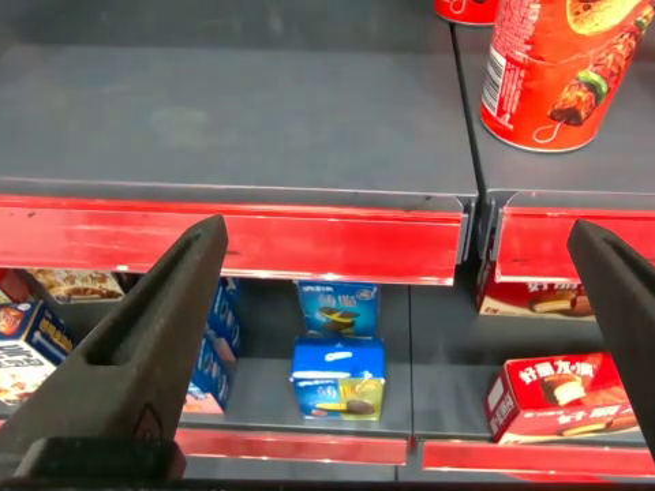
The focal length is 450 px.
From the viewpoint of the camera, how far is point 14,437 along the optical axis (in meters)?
0.07

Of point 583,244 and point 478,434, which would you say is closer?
point 583,244

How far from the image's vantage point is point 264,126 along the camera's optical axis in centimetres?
26.1

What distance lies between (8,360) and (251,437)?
274mm

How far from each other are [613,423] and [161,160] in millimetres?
527

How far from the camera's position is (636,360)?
0.289 ft

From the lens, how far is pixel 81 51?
1.067 feet

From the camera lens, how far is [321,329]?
57.0 cm

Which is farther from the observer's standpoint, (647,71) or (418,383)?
(418,383)

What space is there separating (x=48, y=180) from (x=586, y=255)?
0.25m

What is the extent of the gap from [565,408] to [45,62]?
21.28 inches

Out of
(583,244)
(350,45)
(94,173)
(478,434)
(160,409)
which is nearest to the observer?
(160,409)

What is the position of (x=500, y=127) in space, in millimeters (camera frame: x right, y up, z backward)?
(93, 63, -231)

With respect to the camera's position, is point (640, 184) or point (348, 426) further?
point (348, 426)

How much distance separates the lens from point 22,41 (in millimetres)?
337

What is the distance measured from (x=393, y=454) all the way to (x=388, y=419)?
44 millimetres

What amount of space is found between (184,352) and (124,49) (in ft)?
0.98

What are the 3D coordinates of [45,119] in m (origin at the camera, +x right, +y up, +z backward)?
(-0.164, 0.074, -0.277)

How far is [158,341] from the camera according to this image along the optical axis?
3.33 inches

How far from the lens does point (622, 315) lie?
3.67 inches

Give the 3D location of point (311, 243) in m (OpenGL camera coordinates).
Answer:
(-0.008, 0.001, -0.233)

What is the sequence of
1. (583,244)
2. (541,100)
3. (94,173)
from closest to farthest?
(583,244), (541,100), (94,173)

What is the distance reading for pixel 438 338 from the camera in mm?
586
